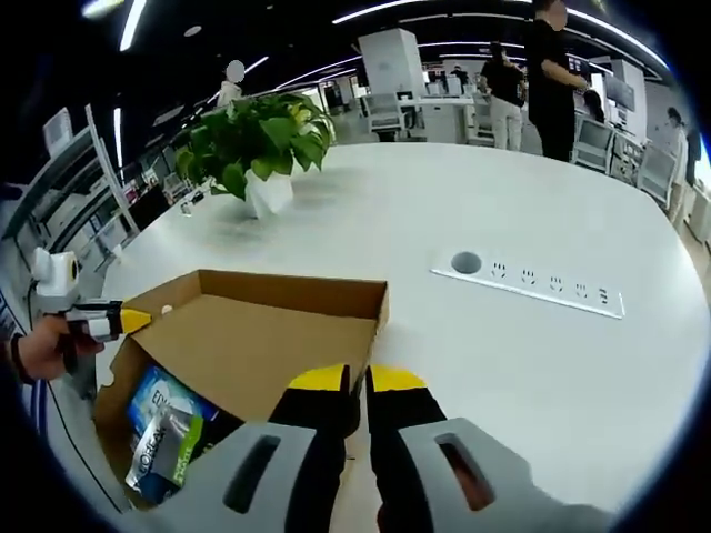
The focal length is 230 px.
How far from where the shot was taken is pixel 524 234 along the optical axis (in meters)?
0.293

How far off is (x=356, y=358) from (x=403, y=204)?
321 mm

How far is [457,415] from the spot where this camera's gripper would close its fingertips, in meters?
0.107

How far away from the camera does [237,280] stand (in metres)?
0.282

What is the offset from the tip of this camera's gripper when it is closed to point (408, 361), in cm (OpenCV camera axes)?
(3.8, 3.8, 7.8)

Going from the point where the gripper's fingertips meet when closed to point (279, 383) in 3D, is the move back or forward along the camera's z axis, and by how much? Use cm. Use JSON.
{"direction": "forward", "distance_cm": 2.4}

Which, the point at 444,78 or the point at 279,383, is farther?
the point at 444,78

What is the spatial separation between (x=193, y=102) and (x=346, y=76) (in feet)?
12.122

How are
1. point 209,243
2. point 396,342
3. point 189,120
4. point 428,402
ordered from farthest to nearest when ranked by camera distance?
point 189,120
point 209,243
point 396,342
point 428,402

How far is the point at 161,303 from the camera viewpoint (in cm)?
24.2

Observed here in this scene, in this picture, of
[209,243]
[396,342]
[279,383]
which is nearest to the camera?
[279,383]

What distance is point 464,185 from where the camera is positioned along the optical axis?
0.440 meters

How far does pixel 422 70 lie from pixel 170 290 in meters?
5.323

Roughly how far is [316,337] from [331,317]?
37 mm

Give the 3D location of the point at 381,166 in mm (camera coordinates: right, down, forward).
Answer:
(70, -276, 620)

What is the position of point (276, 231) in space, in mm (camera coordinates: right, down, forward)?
(-164, -66, 457)

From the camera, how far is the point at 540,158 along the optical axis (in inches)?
20.51

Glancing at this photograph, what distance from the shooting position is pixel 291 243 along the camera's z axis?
40.7 cm

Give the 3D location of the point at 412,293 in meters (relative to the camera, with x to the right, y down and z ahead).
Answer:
(0.065, 0.035, 0.267)

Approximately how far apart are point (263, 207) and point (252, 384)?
1.446 ft

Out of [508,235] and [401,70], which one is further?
[401,70]

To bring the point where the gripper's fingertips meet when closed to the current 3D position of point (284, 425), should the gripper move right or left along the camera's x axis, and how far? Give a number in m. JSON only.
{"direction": "left", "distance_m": 0.034}

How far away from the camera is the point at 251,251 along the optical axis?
1.390 feet

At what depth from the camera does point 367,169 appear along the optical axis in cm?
62.2

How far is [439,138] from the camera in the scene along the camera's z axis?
7.998ft

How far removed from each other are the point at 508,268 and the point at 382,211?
24.4 cm

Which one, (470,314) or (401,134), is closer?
(470,314)
